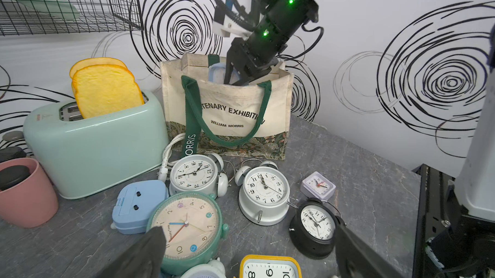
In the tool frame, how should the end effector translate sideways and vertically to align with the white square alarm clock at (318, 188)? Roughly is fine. Right by 0.17 m, down by 0.23 m.
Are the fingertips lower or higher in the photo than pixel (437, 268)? Higher.
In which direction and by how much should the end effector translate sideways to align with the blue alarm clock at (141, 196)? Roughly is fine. Left by 0.22 m.
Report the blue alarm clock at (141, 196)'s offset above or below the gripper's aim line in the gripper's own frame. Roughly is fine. Down by 0.19 m.
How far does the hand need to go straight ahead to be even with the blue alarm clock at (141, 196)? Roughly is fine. Approx. 0.21 m.
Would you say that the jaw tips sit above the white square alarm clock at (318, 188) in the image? No.
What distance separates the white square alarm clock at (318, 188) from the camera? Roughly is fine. Approx. 0.44 m.
